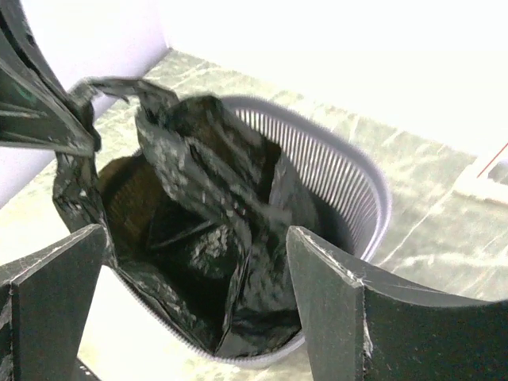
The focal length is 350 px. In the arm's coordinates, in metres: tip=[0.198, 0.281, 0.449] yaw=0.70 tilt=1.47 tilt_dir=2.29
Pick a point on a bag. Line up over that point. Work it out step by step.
Bag: at (205, 198)
Spot straight below the gripper: (225, 293)
Gap right in the picture ≈ -0.006 m
Gap up in the picture ≈ 0.048 m
Picture right, in the arm's axes = (cos(yaw), sin(yaw)) = (cos(0.70), sin(0.70)) = (0.765, 0.644)
Picture up, in the arm's axes = (-sin(yaw), cos(yaw)) = (-0.644, 0.765)
Move = gap right × picture right + gap up × picture up = -0.006 × (0.765, 0.644) + 0.048 × (-0.644, 0.765) = (-0.036, 0.033) m
Target = tip + move = (0.198, 0.281) + (-0.036, 0.033) = (0.162, 0.314) m
Distance to move = √((-0.036)² + 0.033²) = 0.049 m
Already lined up (within 0.02 m)? 0.049 ≥ 0.02, so no
